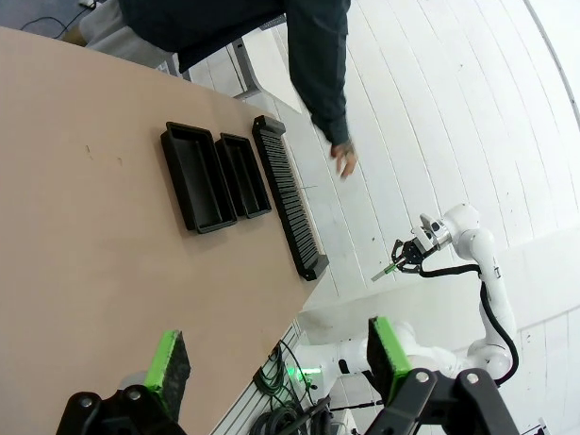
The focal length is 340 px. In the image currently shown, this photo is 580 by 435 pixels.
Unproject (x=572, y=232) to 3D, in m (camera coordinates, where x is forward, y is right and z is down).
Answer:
(1.622, 1.782, 0.082)

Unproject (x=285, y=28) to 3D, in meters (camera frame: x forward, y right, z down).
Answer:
(2.028, -0.029, -1.248)

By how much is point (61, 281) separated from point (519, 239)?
218.4 cm

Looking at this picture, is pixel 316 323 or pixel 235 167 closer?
pixel 235 167

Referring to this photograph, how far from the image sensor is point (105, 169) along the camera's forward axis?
396 millimetres

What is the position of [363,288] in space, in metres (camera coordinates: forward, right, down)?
(2.087, 0.464, 0.444)

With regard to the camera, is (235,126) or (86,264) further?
(235,126)

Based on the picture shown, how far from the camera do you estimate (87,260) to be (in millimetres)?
334

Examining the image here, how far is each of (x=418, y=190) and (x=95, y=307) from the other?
74.11 inches

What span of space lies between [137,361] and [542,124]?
90.26 inches

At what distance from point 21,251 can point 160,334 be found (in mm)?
212

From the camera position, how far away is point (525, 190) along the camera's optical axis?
1.72 m

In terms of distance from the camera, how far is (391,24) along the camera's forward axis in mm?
1851

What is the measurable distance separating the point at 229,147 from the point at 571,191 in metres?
2.10

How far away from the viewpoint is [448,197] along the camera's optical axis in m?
1.87

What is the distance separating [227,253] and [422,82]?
69.05 inches

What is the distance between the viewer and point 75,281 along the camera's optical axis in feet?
1.02

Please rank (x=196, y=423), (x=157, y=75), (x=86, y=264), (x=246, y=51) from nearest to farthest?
(x=86, y=264), (x=196, y=423), (x=157, y=75), (x=246, y=51)

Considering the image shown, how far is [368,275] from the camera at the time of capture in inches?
81.48

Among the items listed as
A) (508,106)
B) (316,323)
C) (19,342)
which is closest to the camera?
(19,342)

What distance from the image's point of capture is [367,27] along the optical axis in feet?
6.22

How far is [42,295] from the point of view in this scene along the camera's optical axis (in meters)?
0.27

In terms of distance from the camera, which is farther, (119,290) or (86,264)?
(119,290)
